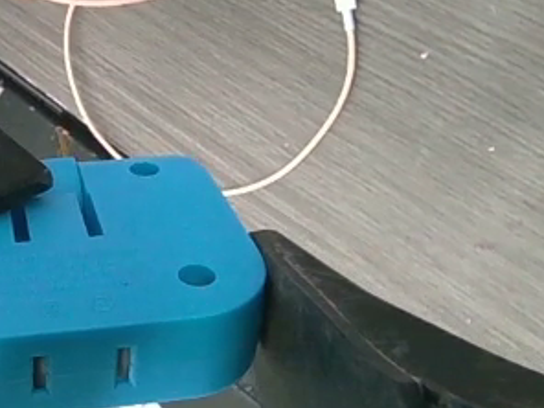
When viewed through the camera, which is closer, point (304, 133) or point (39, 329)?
point (39, 329)

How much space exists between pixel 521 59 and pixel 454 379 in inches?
11.82

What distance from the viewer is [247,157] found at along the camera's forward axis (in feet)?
1.381

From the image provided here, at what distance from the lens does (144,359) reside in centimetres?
12.0

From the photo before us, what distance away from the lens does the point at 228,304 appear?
4.85 inches

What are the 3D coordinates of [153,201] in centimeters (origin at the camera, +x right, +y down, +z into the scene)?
(-2.2, 0.0, 14.4)

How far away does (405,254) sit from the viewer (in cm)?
39.8

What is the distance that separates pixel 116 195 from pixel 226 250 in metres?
0.024

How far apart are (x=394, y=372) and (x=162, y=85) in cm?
36.3

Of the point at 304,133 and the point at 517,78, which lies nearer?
the point at 517,78

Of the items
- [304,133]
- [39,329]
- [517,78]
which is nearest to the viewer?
[39,329]

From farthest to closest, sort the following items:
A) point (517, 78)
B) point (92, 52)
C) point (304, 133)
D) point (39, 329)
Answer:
point (92, 52) > point (304, 133) > point (517, 78) > point (39, 329)

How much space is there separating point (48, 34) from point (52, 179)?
34.4cm

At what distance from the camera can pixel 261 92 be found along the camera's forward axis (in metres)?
0.410

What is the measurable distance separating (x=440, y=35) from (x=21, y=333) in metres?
0.298

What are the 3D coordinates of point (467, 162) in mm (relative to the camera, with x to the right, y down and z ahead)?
(82, -19, 378)

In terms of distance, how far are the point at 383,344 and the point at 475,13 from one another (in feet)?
0.970

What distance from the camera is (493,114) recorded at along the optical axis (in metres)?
0.370

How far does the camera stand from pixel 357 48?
38.6cm

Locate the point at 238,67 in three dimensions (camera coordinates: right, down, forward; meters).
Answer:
(-0.018, -0.070, 0.413)

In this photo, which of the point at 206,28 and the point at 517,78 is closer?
the point at 517,78

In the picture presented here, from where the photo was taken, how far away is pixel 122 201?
142 mm

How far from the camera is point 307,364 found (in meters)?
0.115
